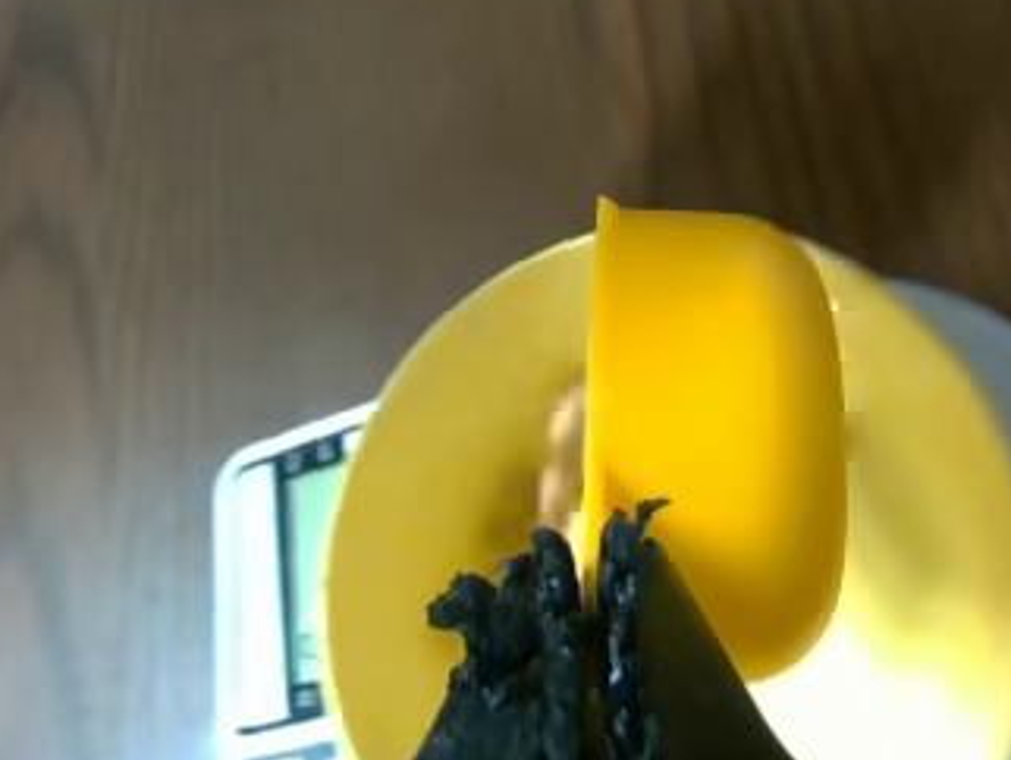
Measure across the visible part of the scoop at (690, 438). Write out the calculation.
True span: about 3.2 cm
Endpoints: (585, 438), (843, 438)
Span in pixels = 843 - 585 = 258 px
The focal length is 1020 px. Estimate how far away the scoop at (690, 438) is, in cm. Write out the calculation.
Depth = focal length * true span / span in pixels = 1020 * 3.2 / 258 = 12.7 cm
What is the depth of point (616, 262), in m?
0.126
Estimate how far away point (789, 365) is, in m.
0.121
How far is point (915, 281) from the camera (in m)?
0.253
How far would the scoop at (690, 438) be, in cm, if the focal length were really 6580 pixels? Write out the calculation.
Depth = focal length * true span / span in pixels = 6580 * 3.2 / 258 = 81.6 cm
